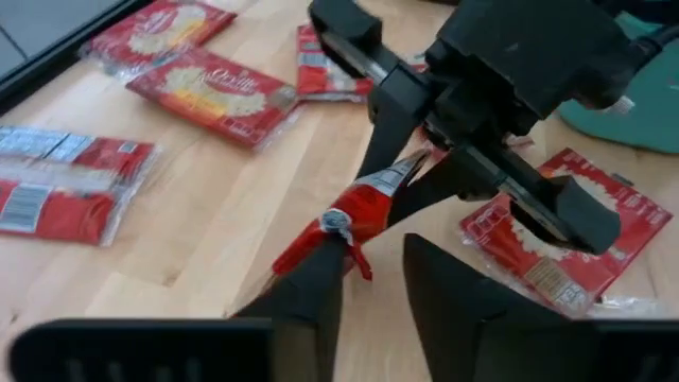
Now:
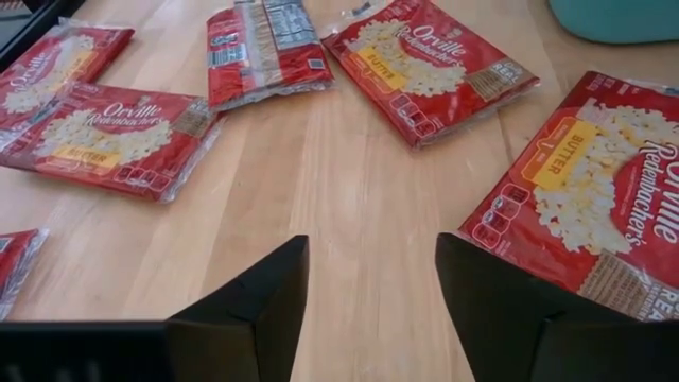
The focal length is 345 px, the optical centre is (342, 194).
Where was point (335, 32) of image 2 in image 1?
hidden
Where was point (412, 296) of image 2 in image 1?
hidden
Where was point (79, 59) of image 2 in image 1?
[192, 26]
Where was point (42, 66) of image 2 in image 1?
[161, 21]
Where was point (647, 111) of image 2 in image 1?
[596, 183]
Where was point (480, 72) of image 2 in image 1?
hidden
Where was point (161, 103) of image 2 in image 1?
[258, 80]
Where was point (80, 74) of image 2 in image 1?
[192, 38]
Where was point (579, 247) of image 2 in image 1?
[531, 250]
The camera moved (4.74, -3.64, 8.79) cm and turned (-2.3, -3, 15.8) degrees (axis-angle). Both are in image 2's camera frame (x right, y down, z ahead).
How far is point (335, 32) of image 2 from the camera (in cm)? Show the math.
Same point in image 1: hidden, so can't triangulate
Depth by eye ≈ 31.2 cm
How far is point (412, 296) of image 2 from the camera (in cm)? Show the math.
Same point in image 1: hidden, so can't triangulate
Depth by eye ≈ 18.1 cm
